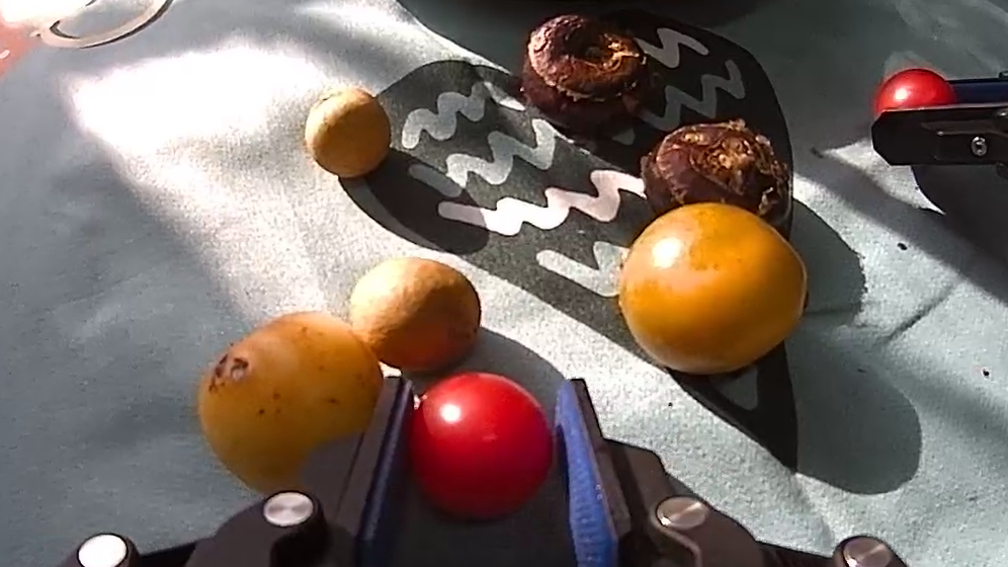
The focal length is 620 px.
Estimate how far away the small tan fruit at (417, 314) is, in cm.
13.7
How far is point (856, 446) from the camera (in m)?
0.125
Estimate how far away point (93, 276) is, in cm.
15.7
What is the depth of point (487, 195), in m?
0.179
